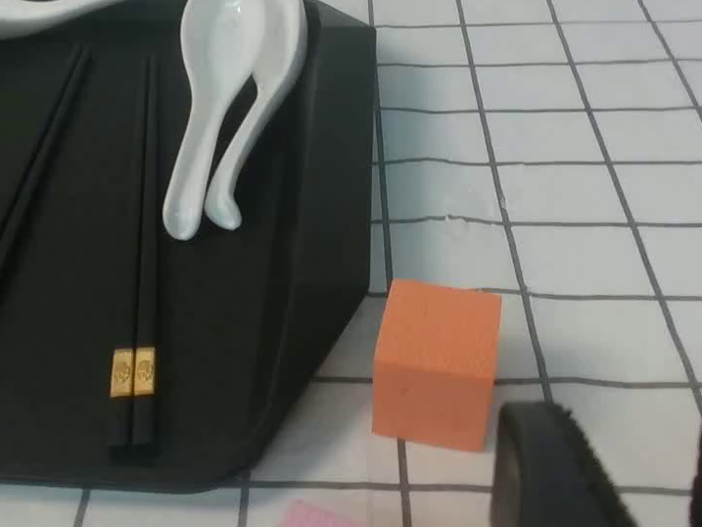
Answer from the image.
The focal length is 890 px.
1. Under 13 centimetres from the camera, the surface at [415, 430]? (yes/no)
no
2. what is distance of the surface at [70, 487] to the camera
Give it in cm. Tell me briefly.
26.3 centimetres.
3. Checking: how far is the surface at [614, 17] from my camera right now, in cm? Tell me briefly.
The surface at [614, 17] sits about 48.5 centimetres away.
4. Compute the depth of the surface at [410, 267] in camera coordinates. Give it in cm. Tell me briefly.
It's roughly 34.4 centimetres from the lens.
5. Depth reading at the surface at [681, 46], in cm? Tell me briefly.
The camera is 46.0 centimetres from the surface at [681, 46].
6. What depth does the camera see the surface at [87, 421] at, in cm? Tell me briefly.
About 28.7 centimetres from the camera.
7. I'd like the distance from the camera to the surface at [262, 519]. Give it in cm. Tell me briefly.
It's roughly 26.2 centimetres from the lens.
